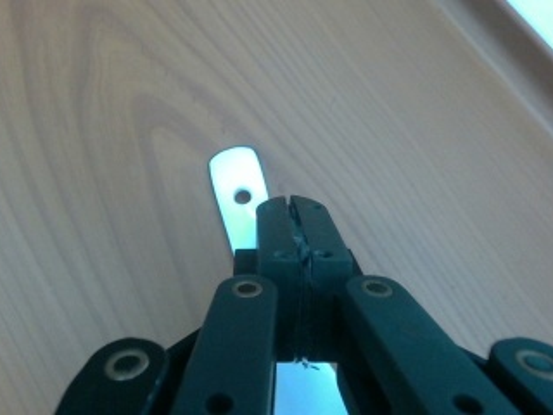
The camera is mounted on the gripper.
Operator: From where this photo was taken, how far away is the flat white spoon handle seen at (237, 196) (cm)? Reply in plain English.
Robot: Maybe 13.1 centimeters.
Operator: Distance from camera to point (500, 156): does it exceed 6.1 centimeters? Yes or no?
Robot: yes
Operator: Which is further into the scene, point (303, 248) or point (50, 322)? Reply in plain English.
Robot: Point (50, 322) lies farther out.
